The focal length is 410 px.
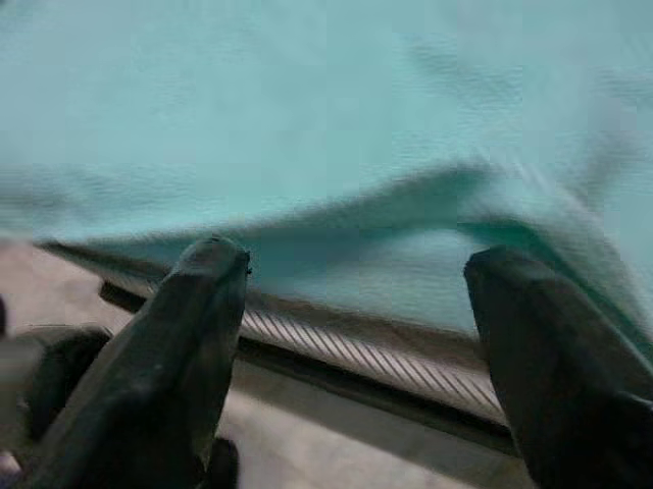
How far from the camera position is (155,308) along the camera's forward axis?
0.067 m

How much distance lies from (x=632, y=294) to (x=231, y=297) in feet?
0.296

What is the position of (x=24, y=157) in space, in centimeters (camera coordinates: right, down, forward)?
(-16.5, -4.6, 22.8)

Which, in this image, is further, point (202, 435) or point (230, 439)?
point (230, 439)

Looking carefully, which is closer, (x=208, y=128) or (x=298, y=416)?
(x=208, y=128)

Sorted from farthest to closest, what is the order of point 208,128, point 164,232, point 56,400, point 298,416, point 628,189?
point 298,416 → point 56,400 → point 208,128 → point 164,232 → point 628,189

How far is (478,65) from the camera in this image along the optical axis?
15.1 cm

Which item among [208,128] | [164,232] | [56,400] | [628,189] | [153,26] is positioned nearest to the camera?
[628,189]

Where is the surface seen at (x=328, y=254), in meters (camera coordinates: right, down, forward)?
(0.000, 0.004, 0.137)

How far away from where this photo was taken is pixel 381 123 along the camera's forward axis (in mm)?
152

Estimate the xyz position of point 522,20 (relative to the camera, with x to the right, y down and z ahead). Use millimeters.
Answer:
(75, -85, 160)

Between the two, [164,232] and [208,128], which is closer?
[164,232]

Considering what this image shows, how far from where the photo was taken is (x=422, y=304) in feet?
0.424

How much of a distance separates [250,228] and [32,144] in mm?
164

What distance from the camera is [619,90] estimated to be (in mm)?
129

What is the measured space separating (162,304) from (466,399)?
0.469ft

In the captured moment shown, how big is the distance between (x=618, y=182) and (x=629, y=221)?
1.3 centimetres

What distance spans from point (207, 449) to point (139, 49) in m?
0.246

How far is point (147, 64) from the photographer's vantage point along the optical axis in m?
0.236

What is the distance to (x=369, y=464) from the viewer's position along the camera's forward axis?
533 millimetres

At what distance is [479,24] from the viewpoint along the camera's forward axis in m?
0.166

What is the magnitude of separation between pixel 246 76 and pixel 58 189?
0.112 metres

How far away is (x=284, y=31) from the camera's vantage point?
8.37 inches
